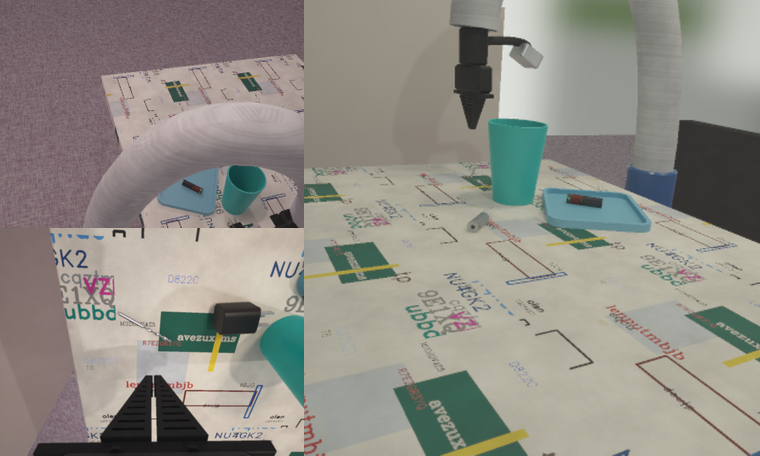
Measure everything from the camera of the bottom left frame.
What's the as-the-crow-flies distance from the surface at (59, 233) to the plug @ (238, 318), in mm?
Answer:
173 mm
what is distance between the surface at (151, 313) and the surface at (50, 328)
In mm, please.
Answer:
629 mm
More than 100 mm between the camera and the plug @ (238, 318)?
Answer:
yes
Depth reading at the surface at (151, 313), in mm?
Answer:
194 mm
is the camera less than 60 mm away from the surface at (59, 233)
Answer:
no
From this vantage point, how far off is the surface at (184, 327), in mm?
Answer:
203 mm
